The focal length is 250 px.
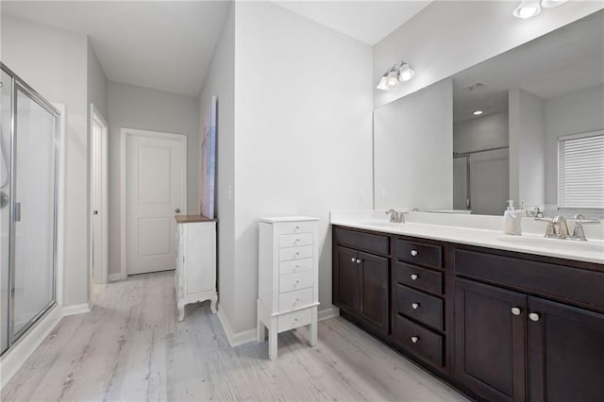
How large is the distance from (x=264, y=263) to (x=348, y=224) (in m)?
0.82

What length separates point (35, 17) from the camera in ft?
7.59

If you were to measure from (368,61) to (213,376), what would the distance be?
9.90 feet

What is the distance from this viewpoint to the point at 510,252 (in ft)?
3.83

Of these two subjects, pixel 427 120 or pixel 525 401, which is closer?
pixel 525 401

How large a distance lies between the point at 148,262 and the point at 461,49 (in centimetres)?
445

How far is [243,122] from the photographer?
1947mm

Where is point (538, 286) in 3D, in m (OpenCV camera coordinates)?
(1.00, 0.36, 1.07)

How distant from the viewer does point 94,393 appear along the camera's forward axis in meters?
1.43

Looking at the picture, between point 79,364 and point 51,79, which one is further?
point 51,79

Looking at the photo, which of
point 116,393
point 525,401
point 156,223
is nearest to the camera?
point 525,401

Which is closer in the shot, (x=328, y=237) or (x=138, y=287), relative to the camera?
(x=328, y=237)

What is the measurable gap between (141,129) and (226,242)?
2.64 m

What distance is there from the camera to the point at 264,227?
1.85 m

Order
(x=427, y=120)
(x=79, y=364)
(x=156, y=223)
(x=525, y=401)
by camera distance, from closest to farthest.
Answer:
(x=525, y=401)
(x=79, y=364)
(x=427, y=120)
(x=156, y=223)

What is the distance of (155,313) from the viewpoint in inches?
96.2

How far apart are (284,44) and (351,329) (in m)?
2.47

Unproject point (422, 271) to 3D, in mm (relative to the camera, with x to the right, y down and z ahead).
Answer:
(742, 434, 1558)

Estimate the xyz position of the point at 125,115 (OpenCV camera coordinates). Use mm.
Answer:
(-2488, -1201, 3551)

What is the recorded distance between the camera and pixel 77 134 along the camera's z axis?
99.0 inches

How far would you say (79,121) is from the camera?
2514 mm

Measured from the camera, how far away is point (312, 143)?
89.5 inches

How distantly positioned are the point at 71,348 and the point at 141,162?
2553mm
